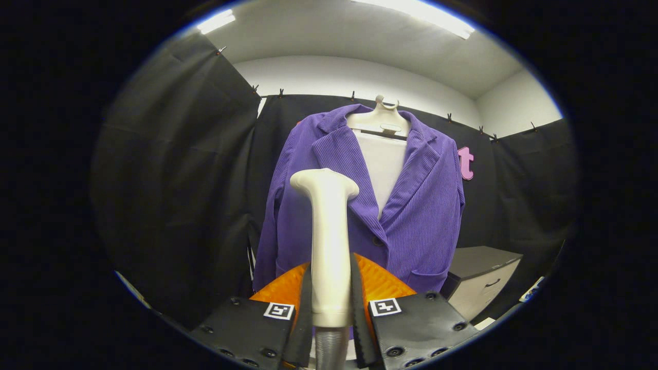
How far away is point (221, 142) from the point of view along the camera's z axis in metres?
0.760

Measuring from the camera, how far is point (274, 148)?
111.4cm

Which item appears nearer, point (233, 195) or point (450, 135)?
point (233, 195)

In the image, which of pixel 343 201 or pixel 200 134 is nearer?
pixel 343 201

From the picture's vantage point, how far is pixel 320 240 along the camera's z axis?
0.126 m

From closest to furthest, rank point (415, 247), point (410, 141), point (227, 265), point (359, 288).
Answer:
point (359, 288)
point (415, 247)
point (410, 141)
point (227, 265)

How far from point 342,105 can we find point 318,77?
0.970m

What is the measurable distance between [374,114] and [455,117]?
2.089 meters

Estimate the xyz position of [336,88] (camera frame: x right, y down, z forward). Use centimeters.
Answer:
(2.8, -133.8, 155.3)

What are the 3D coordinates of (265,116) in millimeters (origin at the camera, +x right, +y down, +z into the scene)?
(-543, -681, 1133)

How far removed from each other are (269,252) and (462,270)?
1.841 feet

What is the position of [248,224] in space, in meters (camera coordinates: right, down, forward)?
(-0.582, 0.257, 1.015)

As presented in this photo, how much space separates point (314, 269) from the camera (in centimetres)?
10.9

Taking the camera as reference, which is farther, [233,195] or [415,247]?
[233,195]

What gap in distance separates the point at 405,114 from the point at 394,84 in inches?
73.44

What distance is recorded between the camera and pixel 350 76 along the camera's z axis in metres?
1.583

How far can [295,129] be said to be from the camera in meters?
0.363

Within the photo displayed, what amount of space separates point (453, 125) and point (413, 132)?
3.933ft

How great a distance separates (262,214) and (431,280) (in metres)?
1.032

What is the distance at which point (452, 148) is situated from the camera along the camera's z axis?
35.4 centimetres

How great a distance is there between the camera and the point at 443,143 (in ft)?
1.148

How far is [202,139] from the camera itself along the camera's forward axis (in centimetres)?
61.0

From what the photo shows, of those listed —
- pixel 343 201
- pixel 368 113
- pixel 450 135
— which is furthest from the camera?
pixel 450 135
